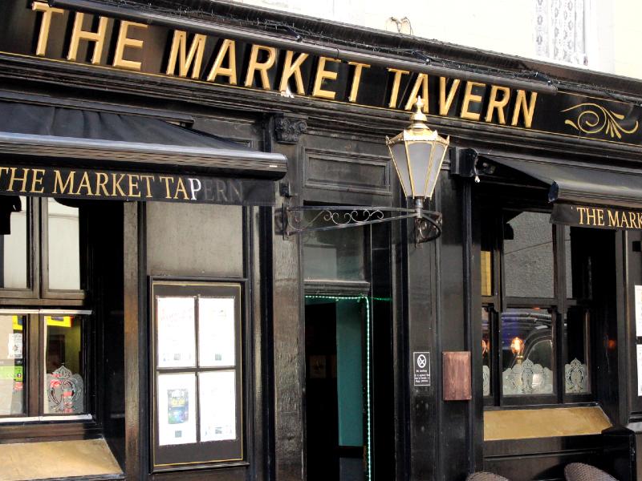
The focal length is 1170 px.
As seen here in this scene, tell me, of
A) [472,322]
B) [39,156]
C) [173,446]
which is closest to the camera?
[39,156]

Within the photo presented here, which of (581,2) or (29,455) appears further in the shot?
(581,2)

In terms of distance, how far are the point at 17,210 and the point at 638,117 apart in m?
6.45

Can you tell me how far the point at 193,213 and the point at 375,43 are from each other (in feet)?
7.39

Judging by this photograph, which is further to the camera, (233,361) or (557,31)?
(557,31)

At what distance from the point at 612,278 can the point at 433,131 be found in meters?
3.78

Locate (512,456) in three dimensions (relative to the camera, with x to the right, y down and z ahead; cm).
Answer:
(178, 201, 1084)

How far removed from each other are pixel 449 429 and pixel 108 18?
4.64 meters

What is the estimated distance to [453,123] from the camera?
10542 millimetres

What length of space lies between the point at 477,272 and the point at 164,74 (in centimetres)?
359

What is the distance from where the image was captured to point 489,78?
1028cm

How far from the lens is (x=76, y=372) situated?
8763 millimetres

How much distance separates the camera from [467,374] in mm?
10383

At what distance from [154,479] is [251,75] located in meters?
3.18

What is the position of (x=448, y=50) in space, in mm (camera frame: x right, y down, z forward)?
(1132, -1697, 10403)

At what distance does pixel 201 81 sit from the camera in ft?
29.5

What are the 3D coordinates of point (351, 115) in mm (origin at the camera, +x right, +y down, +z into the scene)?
(261, -1054, 9887)

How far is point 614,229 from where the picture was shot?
10.5 m

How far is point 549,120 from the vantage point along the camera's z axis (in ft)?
36.8

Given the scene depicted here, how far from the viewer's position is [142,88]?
872 centimetres

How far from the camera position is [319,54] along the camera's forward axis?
932 cm

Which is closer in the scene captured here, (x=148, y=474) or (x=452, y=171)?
(x=148, y=474)

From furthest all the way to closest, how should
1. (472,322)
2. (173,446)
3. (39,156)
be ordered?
1. (472,322)
2. (173,446)
3. (39,156)
